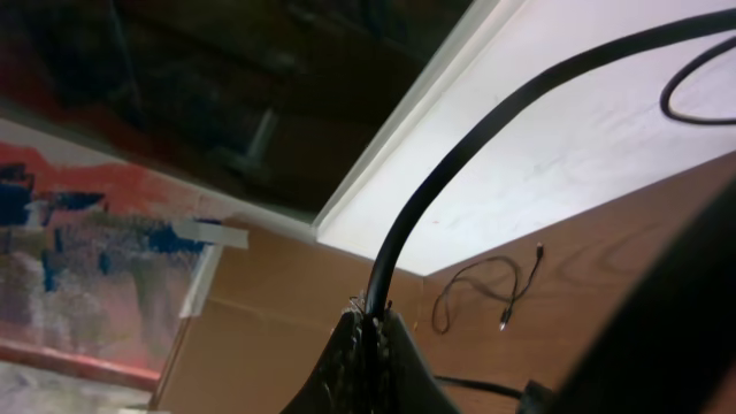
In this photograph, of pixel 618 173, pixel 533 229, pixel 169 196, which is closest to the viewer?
pixel 618 173

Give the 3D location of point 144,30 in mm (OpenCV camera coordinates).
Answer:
(-663, -525, 1112)

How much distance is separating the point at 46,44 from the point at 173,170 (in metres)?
0.48

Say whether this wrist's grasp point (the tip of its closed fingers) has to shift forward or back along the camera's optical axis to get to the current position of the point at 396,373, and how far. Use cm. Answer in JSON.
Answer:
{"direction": "back", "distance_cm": 3.0}

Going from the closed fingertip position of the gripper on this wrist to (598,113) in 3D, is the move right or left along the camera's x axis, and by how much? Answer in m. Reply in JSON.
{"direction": "right", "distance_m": 0.291}

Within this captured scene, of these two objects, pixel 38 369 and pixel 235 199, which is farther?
pixel 235 199

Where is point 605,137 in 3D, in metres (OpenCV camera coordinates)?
(0.321, -0.090, 0.493)

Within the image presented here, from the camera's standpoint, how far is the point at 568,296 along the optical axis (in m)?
0.62

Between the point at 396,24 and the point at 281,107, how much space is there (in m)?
0.67

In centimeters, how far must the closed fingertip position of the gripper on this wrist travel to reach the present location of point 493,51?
40.9

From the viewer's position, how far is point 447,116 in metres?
0.52

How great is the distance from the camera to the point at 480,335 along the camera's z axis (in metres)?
0.80

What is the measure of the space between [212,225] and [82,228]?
11.24 inches

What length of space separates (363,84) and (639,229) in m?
1.01

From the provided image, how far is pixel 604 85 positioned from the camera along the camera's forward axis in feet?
1.39

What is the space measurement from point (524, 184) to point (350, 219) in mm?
406

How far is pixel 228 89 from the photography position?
1143 mm

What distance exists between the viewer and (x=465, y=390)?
0.78 m

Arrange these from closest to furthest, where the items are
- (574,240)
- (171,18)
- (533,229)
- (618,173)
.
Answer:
1. (618,173)
2. (574,240)
3. (533,229)
4. (171,18)

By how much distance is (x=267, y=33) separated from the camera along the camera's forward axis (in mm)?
1273

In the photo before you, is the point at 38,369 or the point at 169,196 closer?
the point at 38,369

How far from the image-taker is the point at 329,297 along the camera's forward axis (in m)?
1.02

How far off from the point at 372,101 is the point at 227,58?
0.50 metres

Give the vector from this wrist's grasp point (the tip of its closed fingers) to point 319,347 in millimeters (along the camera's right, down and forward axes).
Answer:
(-117, 334, 867)

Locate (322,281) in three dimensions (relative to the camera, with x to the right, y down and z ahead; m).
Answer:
(-0.115, 0.209, 1.027)

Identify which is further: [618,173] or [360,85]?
[360,85]

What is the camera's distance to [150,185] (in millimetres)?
958
